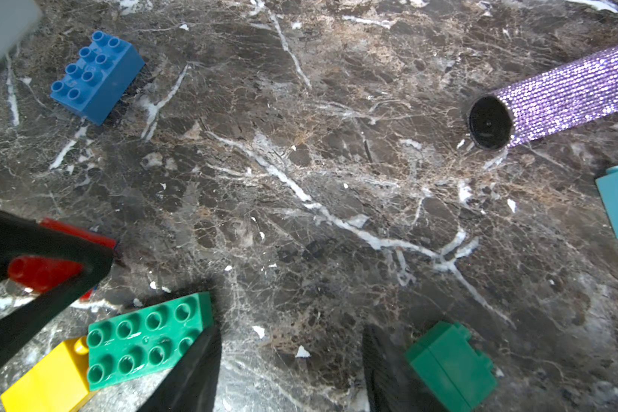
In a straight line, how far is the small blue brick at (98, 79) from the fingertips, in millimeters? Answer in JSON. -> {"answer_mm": 216}
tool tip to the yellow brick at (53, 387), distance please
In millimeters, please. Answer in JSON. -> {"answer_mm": 149}
